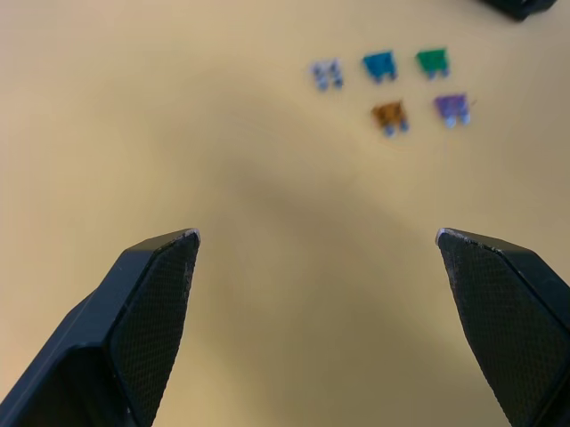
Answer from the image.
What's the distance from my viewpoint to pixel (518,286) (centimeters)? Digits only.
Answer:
7
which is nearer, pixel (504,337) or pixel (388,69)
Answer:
pixel (504,337)
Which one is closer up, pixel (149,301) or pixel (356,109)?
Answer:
pixel (149,301)
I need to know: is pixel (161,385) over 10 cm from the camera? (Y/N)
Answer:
N
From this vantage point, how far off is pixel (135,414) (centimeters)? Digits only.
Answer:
6
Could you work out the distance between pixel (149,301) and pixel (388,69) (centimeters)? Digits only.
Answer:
20
